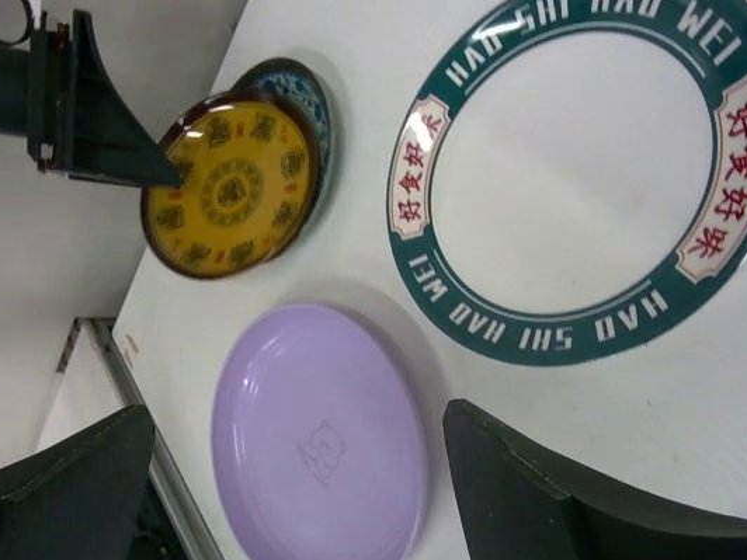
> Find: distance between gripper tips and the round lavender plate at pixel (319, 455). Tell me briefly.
The distance separating the round lavender plate at pixel (319, 455) from the fingertips is 239 mm.
